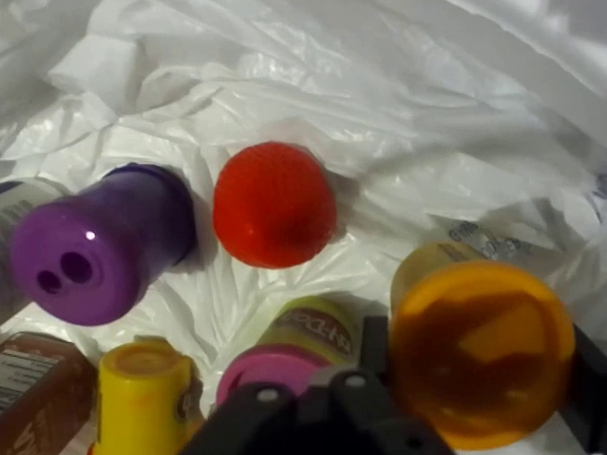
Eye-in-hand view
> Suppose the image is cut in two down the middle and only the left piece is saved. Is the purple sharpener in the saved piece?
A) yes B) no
A)
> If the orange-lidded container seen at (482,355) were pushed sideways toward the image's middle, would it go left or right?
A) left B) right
A)
